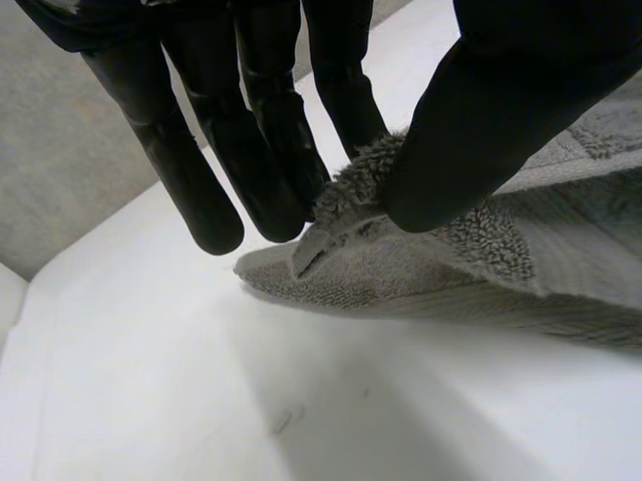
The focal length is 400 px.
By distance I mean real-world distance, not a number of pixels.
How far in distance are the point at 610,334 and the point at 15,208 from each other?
0.755 meters

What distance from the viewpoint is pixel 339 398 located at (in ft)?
0.729

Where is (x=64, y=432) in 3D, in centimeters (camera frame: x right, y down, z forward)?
(-20.2, 14.8, 30.6)

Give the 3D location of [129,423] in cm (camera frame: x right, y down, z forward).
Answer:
(-13.7, 12.8, 27.9)

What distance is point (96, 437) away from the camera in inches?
11.20

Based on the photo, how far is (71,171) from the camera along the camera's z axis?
626mm

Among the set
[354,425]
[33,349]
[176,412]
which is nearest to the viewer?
[354,425]

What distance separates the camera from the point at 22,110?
56.8 cm

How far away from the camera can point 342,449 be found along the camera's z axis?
199mm

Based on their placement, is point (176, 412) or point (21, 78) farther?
point (21, 78)

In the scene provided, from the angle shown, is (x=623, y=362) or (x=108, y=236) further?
(x=108, y=236)

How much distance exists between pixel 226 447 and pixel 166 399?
75 millimetres

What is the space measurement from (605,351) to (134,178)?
689mm

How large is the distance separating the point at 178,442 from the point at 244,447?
0.173ft

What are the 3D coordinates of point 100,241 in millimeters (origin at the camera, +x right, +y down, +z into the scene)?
(-345, -4, 611)

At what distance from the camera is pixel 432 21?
2.036 feet

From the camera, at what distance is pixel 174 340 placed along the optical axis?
1.062ft

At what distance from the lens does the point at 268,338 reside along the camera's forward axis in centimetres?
27.7

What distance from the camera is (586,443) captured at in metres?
0.156

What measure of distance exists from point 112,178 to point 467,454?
0.671 meters

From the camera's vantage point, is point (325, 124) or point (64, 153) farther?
point (64, 153)

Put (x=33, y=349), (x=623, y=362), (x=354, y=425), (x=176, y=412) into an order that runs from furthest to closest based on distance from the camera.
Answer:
(x=33, y=349)
(x=176, y=412)
(x=354, y=425)
(x=623, y=362)

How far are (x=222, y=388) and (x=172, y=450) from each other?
4.6 centimetres
